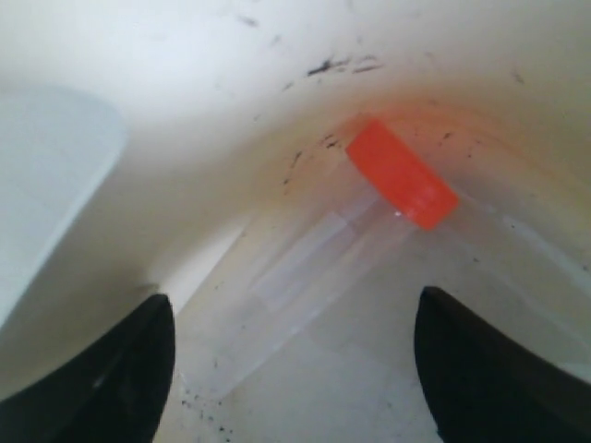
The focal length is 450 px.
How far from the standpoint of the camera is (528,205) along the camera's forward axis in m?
0.130

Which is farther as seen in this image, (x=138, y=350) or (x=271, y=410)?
(x=271, y=410)

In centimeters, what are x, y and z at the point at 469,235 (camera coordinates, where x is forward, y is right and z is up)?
(13.4, 5.2, -1.0)

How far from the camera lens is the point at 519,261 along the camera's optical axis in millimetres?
131

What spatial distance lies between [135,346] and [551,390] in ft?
0.241

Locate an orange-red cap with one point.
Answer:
[403, 185]

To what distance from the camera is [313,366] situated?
14.8cm

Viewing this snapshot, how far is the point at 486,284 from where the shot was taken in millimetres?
133

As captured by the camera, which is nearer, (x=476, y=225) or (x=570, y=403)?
(x=570, y=403)

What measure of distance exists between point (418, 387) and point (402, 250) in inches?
1.74

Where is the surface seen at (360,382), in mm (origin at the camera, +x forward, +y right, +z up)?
(143, 21, -57)

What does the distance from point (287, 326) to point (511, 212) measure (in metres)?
0.076

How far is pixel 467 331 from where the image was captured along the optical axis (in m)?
0.094

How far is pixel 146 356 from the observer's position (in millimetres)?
93

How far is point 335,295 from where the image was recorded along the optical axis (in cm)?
14.5

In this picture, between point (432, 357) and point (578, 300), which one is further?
point (578, 300)

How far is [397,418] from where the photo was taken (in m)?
0.139

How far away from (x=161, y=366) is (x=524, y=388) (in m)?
0.073
